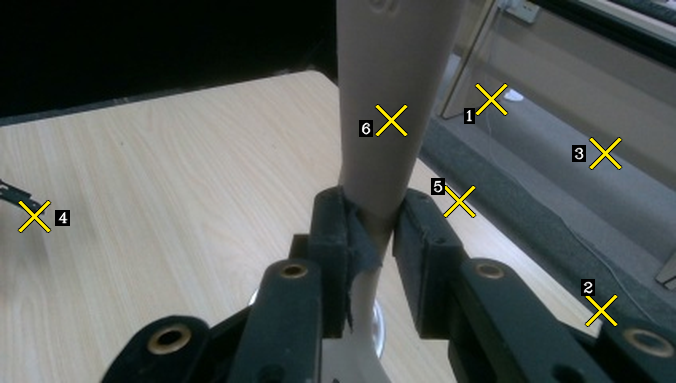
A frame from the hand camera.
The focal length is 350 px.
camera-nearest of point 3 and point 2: point 2
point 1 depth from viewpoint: 7.5 feet
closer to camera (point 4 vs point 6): point 6
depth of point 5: 1.8 feet
